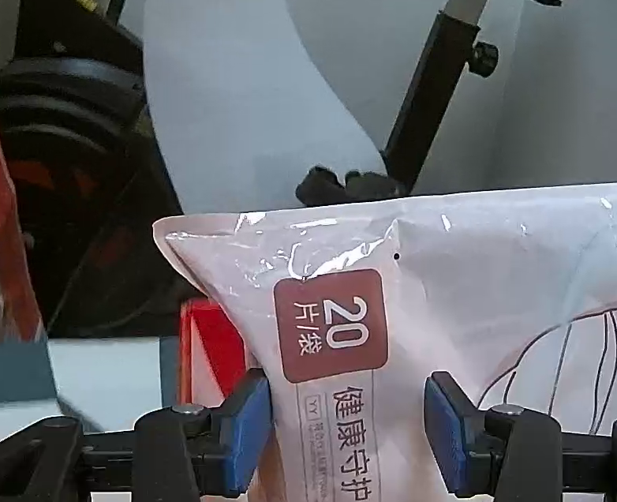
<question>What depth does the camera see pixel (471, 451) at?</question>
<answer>3.9 in.</answer>
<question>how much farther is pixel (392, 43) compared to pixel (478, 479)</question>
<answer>38.0 in.</answer>
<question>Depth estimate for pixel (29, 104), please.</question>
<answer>29.9 in.</answer>
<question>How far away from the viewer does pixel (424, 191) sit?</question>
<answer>51.5 in.</answer>
